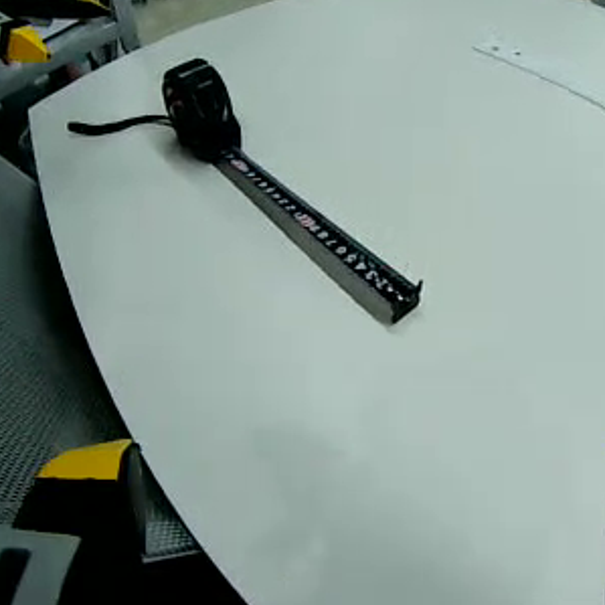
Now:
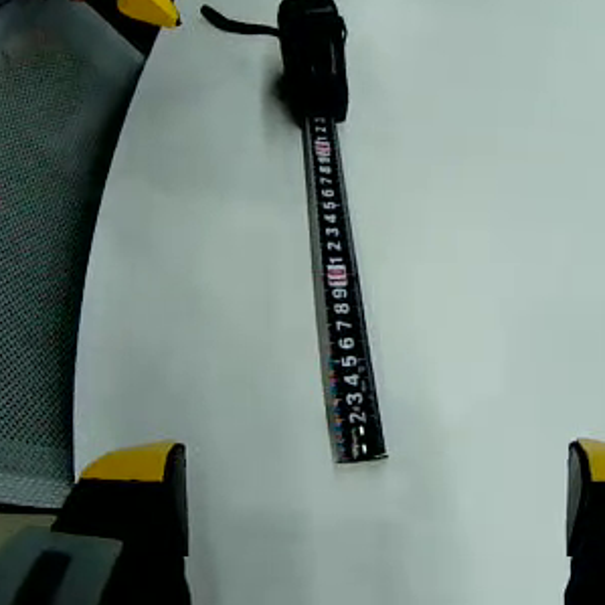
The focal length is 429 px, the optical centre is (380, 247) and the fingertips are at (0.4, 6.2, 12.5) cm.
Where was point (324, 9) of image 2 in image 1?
[199, 67]
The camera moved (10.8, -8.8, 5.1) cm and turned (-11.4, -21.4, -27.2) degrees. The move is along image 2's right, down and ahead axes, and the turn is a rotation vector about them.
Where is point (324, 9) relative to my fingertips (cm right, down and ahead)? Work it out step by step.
In image 1: (199, 67)
Lens distortion: large, but it mostly cancels out here
With the camera's turn undone = (199, 67) rotated by (11.4, 21.4, 27.2) degrees = (481, -62)
Shift in x = 481 - 324 = 157 px
Pixels from centre = 481 - 380 = 101 px
Depth = (focal length * move right - pixels from centre * move ahead) / shift = (429 * 10.8 - 101 * 5.1) / 157 = (4633.2 - 515.1) / 157 = 4118.1 / 157 = 26.2 cm
Right of the camera ~ -3.9 cm
Down from the camera ~ -16.5 cm
Offset = (right, down, depth) - fingertips = (-3.9, -16.5, 26.2) - (0.4, 6.2, 12.5) = (-4.3, -22.7, 13.7) cm
Would closing now pinch that exact spot? no
